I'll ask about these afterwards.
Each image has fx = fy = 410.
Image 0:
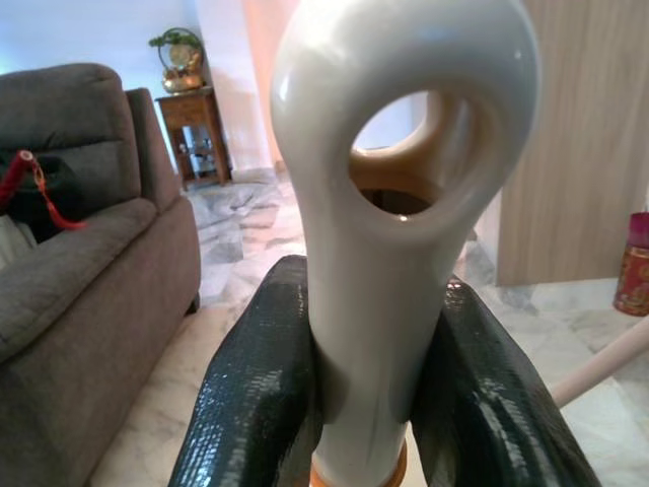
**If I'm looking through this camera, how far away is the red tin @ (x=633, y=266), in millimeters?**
1167

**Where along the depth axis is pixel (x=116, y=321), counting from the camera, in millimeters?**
937

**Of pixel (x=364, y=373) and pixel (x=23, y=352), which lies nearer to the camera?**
pixel (x=364, y=373)

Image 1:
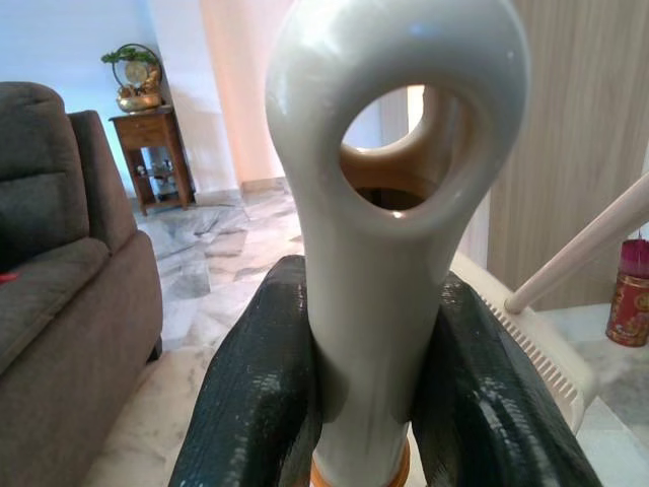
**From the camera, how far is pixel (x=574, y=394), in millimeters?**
394

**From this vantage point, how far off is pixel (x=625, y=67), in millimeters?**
1048

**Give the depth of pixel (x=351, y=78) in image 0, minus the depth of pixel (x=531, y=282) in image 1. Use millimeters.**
-362

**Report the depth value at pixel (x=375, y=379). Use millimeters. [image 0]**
66

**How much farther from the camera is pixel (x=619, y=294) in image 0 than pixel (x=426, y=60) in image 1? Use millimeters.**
1170

